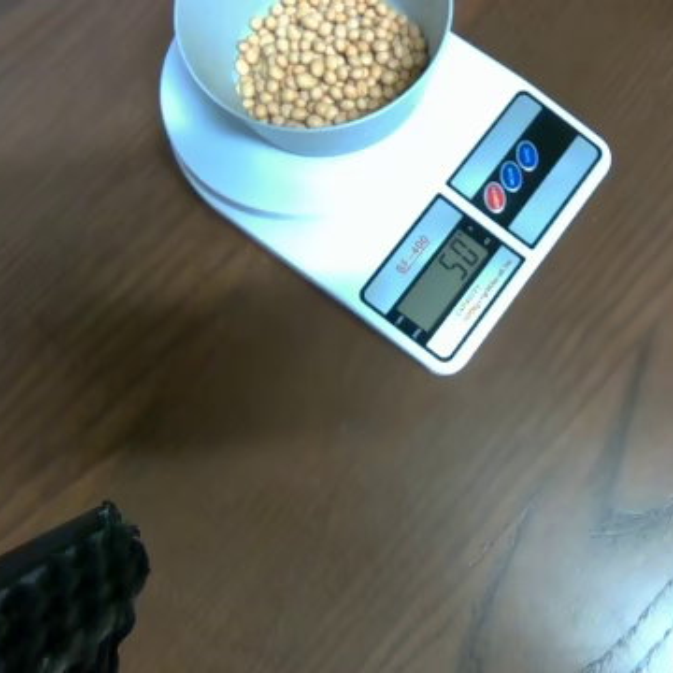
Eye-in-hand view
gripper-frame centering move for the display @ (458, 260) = right by 1.5 centimetres, down by 2.7 centimetres
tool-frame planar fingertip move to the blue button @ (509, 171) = right by 4.2 centimetres, up by 1.2 centimetres
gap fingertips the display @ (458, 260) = 22.1 centimetres
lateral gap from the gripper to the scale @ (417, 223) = left by 0.5 centimetres
